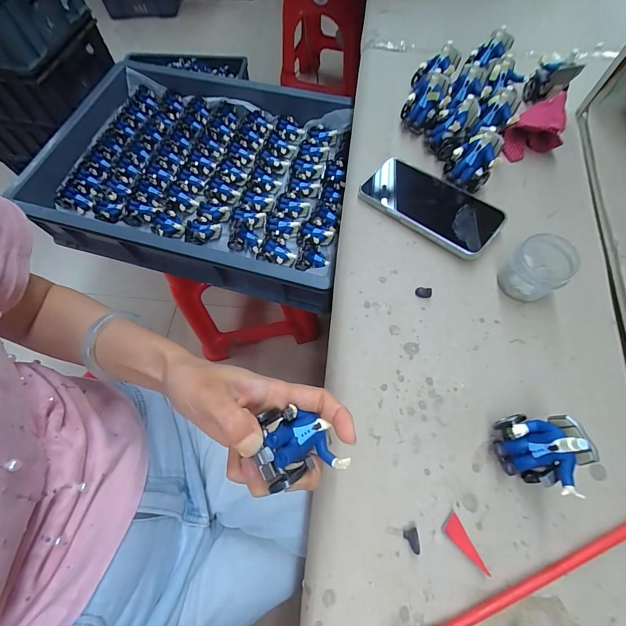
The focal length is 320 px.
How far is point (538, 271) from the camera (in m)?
0.293
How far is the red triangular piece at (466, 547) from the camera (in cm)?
24.6
